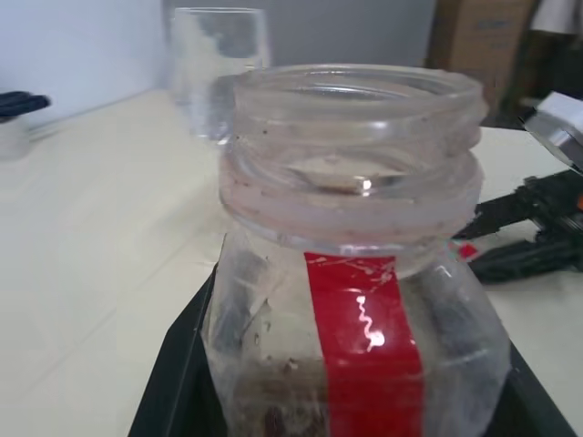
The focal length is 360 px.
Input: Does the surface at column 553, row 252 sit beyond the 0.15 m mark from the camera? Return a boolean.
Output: True
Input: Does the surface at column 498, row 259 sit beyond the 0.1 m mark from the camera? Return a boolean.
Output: True
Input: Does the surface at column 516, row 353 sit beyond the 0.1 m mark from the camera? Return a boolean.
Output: False
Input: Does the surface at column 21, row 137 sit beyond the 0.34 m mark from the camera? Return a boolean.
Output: True
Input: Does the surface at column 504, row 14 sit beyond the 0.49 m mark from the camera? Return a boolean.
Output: True
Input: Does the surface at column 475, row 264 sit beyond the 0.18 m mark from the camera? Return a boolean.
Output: True
